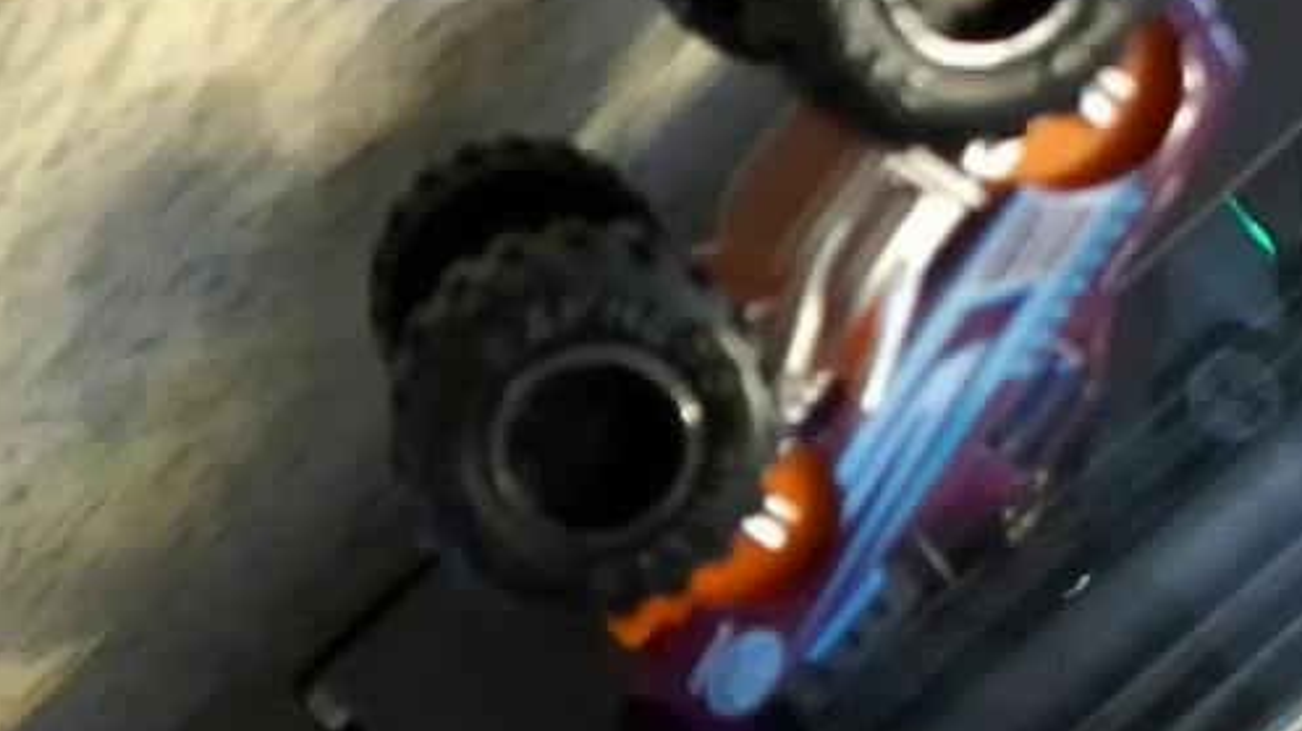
In the real world, how wide is the black wheel at column 582, row 407? Reply in plain English.
2.9 centimeters or so.
Camera distance of the toy car? Reply in plain English.
The depth is 14.0 centimeters.
Now find how far the toy car at column 734, row 433 is from the black wheel at column 582, row 407. Reply in plain English.
Roughly 1.2 centimeters.
